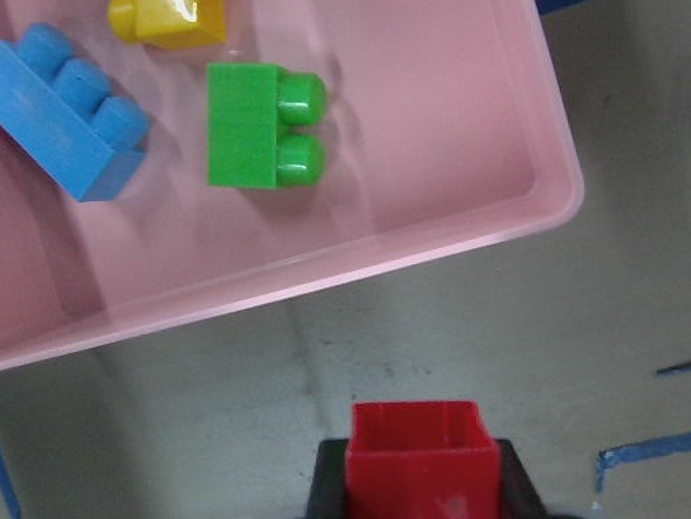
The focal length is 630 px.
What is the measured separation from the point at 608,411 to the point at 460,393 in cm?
7.9

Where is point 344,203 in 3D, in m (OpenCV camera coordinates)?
(-0.001, -0.032, 0.354)

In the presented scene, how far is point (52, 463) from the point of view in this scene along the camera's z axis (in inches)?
16.99

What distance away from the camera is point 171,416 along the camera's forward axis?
1.325 feet

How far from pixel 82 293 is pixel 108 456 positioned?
0.108 metres

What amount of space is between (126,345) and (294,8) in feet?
0.750

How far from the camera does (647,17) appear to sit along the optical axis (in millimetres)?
305

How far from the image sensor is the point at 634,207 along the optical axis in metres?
0.319

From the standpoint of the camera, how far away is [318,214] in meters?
0.359

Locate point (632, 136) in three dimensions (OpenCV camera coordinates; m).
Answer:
(0.146, -0.063, 0.314)

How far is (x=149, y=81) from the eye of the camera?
37.3 cm

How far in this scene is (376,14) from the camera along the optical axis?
33.5 cm

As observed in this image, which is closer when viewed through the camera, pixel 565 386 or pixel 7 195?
pixel 565 386

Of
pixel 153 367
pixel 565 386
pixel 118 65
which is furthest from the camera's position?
pixel 153 367

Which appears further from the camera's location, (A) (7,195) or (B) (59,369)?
(B) (59,369)

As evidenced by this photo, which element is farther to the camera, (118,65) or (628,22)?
(118,65)

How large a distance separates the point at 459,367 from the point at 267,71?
0.190 metres

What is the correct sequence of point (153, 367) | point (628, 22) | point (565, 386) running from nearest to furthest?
point (628, 22), point (565, 386), point (153, 367)

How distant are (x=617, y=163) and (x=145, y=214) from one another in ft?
0.885

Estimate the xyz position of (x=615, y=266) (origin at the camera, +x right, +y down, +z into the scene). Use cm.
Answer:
(14.1, 0.4, 32.5)

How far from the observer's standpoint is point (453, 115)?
33.2cm

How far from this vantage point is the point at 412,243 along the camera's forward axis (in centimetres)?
29.1

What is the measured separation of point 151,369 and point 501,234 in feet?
0.843
